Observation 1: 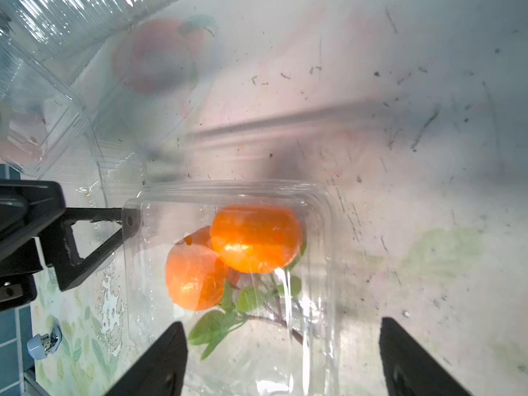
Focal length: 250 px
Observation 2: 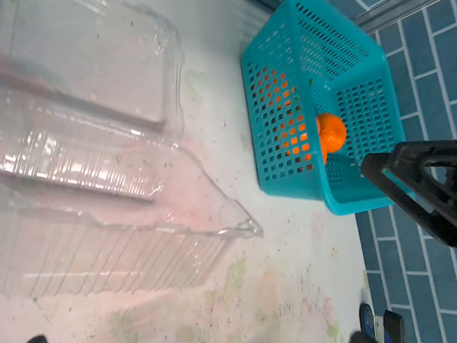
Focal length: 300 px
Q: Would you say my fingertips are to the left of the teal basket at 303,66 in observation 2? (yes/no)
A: yes
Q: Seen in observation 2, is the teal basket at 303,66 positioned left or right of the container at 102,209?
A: right
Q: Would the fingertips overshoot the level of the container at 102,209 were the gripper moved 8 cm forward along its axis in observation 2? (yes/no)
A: no
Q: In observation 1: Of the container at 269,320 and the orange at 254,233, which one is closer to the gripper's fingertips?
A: the orange
